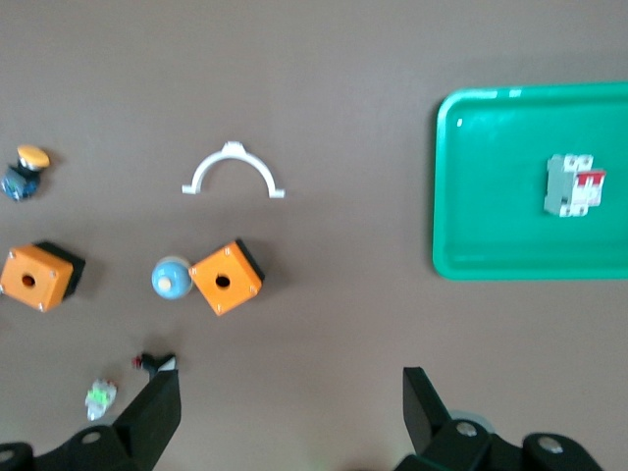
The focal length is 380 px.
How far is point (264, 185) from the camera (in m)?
0.568
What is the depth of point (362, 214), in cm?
56.7
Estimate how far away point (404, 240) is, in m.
0.572
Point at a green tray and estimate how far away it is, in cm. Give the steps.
Position in the image: (497, 134)
Opposite edges: (530, 86), (530, 279)
Span in the image = 279 - 86 = 193 px
True span ≈ 26.6 cm
Depth = focal length * true span / span in the image = 380 * 26.6 / 193 = 52.4 cm
